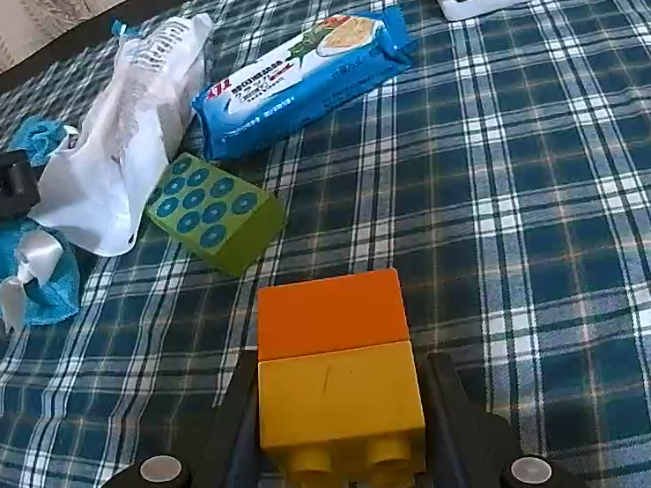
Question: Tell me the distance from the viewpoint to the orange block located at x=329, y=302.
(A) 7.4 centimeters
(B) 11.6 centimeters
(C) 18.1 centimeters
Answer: (B)

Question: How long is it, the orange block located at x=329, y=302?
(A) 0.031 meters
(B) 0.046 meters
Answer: (A)

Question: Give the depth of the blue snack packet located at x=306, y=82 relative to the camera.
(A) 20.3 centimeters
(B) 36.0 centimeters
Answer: (A)

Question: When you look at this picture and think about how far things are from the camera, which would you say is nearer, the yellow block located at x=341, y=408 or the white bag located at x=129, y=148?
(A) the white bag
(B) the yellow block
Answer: (B)

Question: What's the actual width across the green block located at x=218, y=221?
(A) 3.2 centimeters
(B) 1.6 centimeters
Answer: (A)

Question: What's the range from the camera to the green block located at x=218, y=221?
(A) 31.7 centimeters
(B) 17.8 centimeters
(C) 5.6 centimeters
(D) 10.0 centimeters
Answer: (B)

